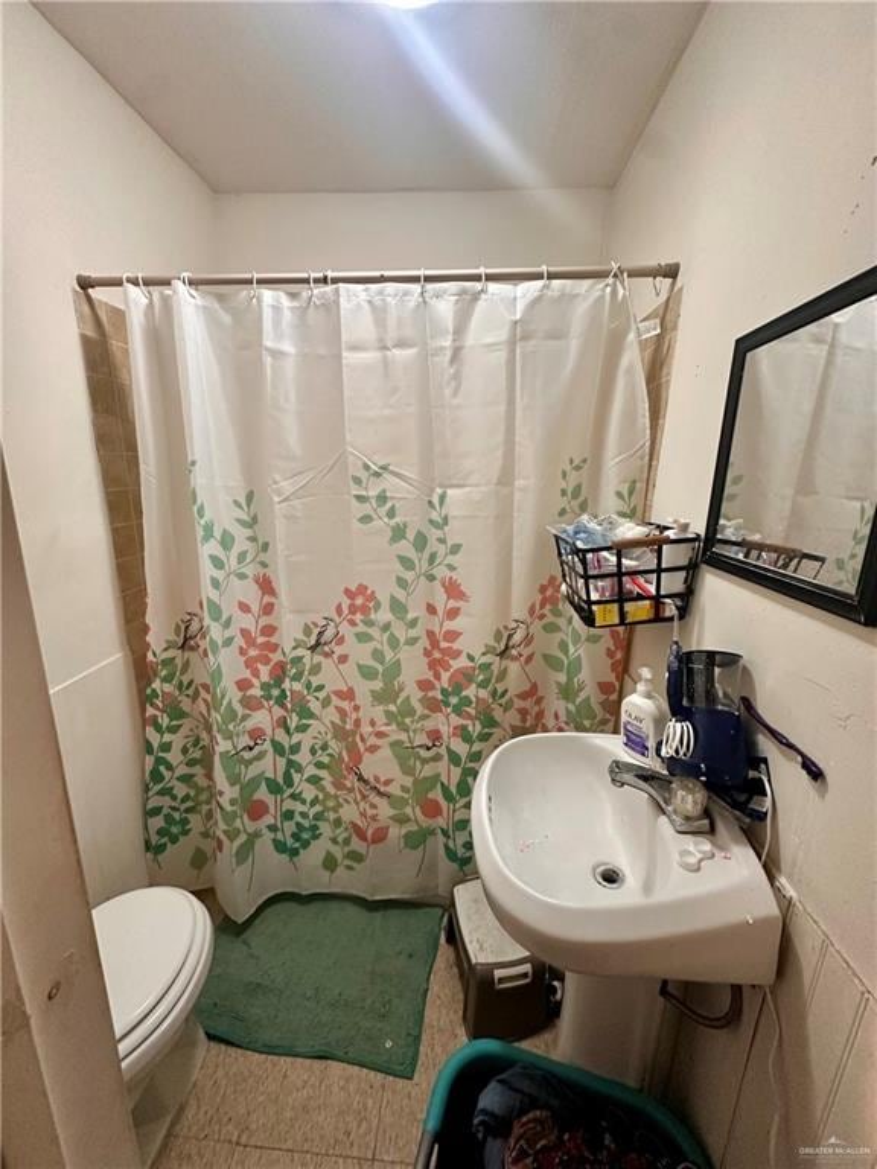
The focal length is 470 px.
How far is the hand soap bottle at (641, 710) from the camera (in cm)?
94.1
